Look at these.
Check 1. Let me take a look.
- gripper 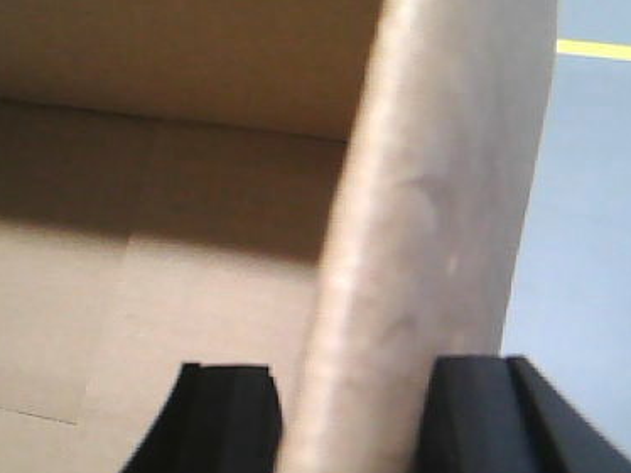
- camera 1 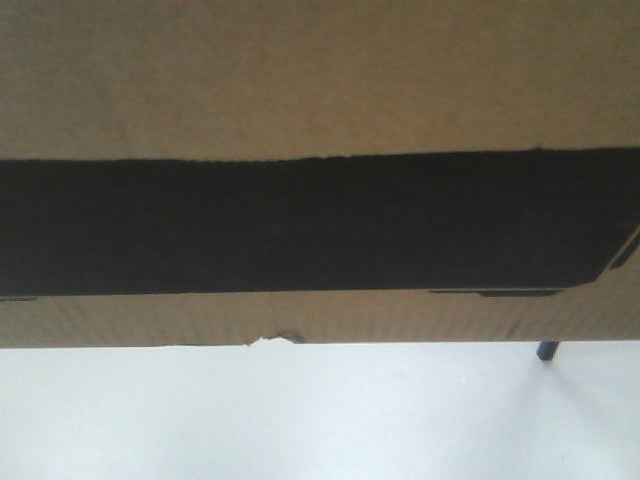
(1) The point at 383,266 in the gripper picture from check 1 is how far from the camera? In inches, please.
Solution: 4.1
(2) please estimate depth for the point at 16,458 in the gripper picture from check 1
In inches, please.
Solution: 13.2
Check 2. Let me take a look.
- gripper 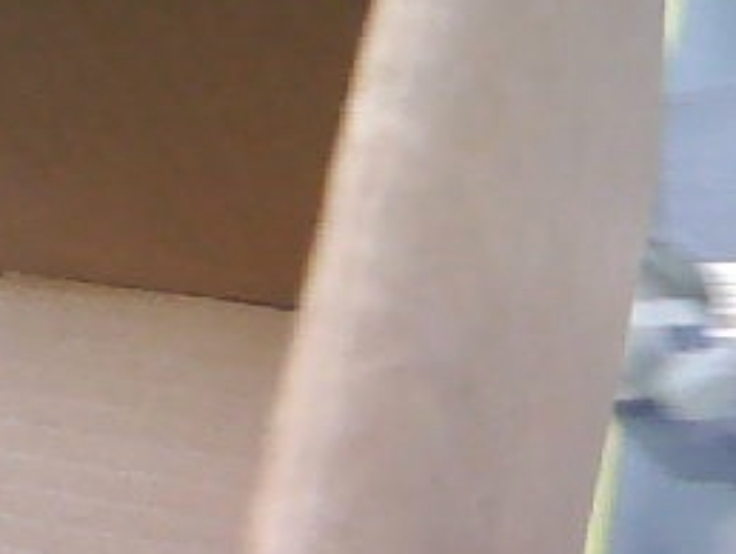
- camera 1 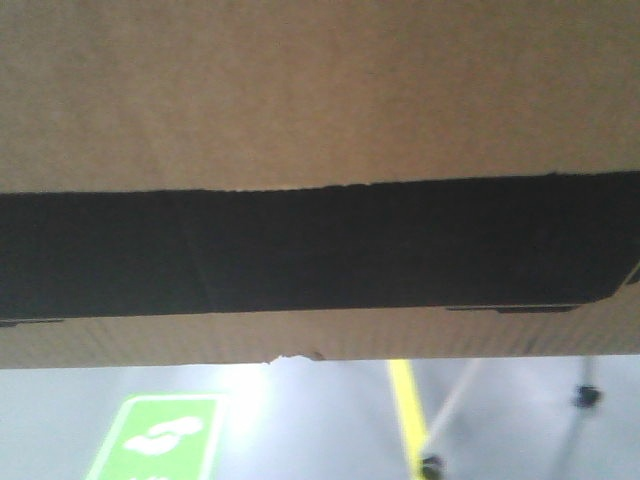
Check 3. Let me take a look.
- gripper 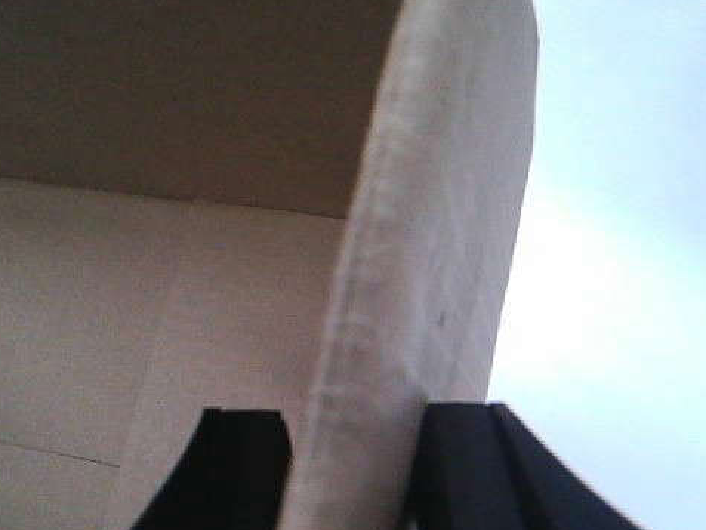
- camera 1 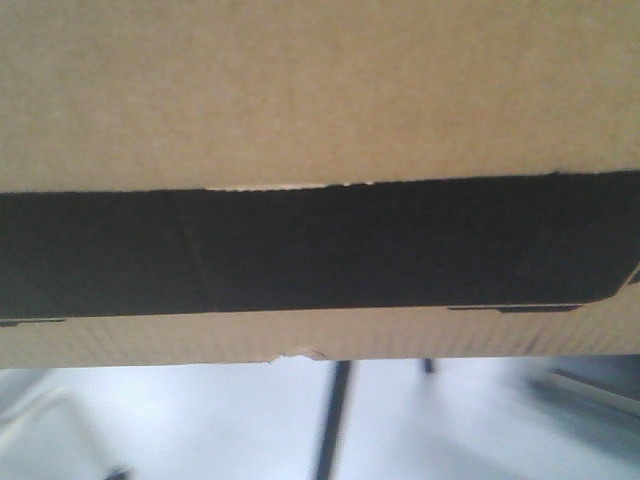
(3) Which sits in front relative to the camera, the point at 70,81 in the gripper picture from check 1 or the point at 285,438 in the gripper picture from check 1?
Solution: point at 285,438 in the gripper picture from check 1
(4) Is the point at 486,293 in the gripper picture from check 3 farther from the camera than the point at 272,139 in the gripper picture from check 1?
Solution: No.
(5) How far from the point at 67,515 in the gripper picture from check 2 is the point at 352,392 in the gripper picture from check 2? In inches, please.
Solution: 9.5
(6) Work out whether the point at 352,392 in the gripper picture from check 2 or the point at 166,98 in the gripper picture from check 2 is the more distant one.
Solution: point at 166,98 in the gripper picture from check 2
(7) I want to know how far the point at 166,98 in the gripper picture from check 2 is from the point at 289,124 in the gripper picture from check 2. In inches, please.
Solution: 1.0
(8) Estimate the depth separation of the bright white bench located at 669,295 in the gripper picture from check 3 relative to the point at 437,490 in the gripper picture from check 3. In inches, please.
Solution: 17.9
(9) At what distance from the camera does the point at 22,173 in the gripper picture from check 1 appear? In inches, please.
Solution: 14.1
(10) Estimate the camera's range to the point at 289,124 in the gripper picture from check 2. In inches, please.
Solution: 10.1
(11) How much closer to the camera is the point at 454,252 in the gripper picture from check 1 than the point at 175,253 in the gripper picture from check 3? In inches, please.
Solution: 9.4
